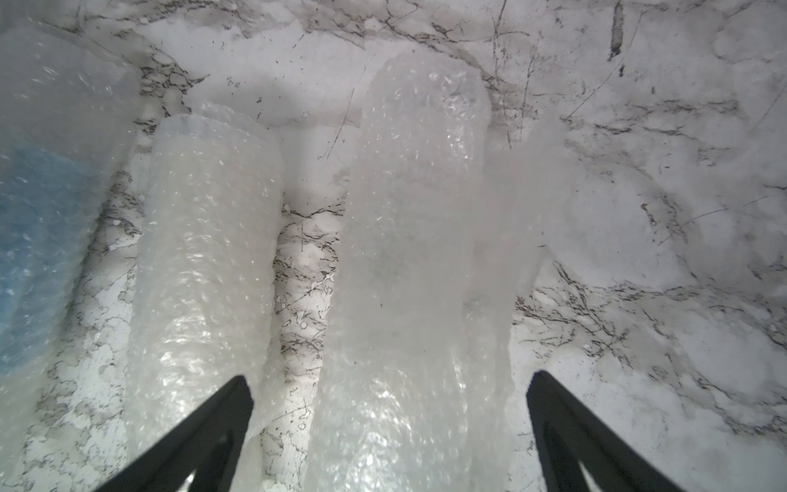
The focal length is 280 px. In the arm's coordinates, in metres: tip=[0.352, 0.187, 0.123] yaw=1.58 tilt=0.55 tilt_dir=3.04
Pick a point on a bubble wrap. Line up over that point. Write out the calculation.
Bubble wrap: pixel (69, 93)
Where the gripper would land: (374, 324)
Offset right in the picture ≈ -0.182 m
Offset up in the picture ≈ 0.134 m
Picture right, in the arm's axes = (cos(yaw), sin(yaw)) = (cos(1.58), sin(1.58)) = (-0.009, 1.000)
Picture up, in the arm's axes = (-sin(yaw), cos(yaw)) = (-1.000, -0.009)
Move = offset right * picture right + offset up * picture up = -0.182 * (-0.009, 1.000) + 0.134 * (-1.000, -0.009) = (-0.132, -0.183) m
Target = tip + move = (0.352, 0.187) + (-0.132, -0.183) = (0.220, 0.004) m
Distance to move = sqrt((-0.132)^2 + (-0.183)^2) = 0.226 m
Lined up before the move (within 0.02 m)? 0.226 >= 0.02, so no
